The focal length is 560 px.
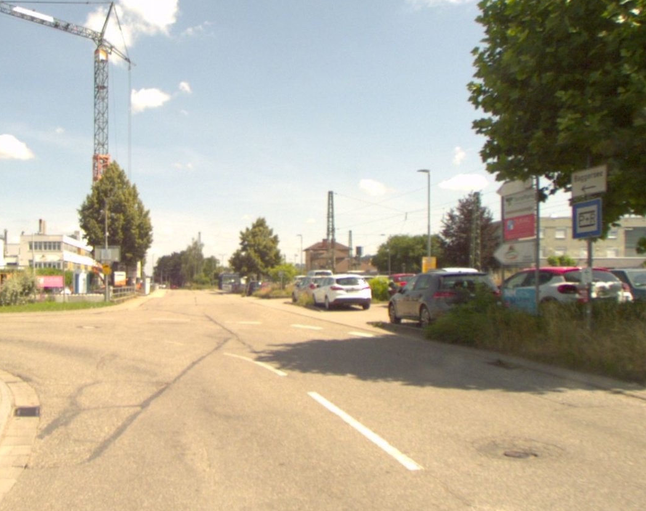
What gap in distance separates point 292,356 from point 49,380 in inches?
193

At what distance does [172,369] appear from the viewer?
9.57 meters

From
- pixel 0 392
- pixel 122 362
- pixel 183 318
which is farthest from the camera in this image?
pixel 183 318

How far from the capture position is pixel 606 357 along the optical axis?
360 inches

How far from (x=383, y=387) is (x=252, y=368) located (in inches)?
95.3

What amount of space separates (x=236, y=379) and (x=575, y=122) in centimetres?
620

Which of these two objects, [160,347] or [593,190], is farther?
[160,347]

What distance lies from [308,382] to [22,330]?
11288 millimetres

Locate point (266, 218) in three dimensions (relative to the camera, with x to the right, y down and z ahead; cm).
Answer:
(-805, -467, 7235)

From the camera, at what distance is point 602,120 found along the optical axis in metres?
9.32

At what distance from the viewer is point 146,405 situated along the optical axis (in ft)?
22.9

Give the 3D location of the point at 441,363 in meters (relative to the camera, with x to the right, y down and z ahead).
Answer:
(1.88, 1.93, 10.68)

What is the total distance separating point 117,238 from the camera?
140 feet

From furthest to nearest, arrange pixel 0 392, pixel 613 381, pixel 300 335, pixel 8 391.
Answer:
pixel 300 335
pixel 613 381
pixel 8 391
pixel 0 392

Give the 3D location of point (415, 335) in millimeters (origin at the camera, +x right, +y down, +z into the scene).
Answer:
(1927, 1878, 14044)

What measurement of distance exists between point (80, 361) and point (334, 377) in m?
5.05

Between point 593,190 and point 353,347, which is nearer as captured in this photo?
point 593,190

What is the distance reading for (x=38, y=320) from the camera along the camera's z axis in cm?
1923

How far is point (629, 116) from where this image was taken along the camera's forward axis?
31.0 feet

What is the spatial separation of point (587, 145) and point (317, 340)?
734 centimetres

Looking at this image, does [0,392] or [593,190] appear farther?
[593,190]

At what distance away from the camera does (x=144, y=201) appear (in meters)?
45.9

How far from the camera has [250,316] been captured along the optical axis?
898 inches
